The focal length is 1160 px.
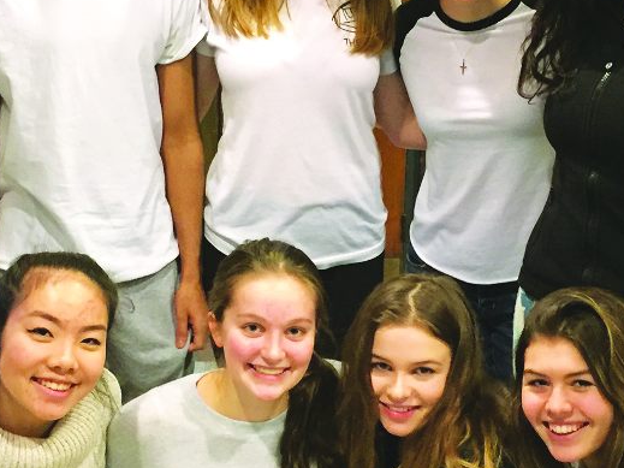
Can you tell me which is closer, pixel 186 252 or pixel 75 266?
pixel 75 266

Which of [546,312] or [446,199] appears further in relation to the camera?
[446,199]

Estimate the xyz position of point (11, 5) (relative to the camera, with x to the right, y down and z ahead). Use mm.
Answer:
(-499, -379, 1940)

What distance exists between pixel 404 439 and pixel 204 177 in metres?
0.72

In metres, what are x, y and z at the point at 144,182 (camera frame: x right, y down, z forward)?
(-0.29, -0.09, 2.03)

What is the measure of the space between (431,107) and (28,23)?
731 mm

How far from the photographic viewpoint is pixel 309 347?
182 cm

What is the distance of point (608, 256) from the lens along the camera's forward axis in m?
1.88

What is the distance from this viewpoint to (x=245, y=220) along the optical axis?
211 cm

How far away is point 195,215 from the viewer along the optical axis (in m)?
2.12

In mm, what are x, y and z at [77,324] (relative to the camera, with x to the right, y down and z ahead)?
(-341, 131, 1683)

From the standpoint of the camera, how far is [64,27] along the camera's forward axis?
1928 millimetres

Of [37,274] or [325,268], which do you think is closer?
[37,274]

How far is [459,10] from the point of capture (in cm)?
214

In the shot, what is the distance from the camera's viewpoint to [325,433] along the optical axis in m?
1.87

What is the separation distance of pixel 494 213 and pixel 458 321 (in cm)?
39

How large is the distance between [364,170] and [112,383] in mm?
612

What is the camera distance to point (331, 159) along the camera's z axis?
209cm

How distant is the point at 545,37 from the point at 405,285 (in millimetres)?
497

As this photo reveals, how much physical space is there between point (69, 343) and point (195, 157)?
550 mm

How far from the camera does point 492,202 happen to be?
84.7 inches
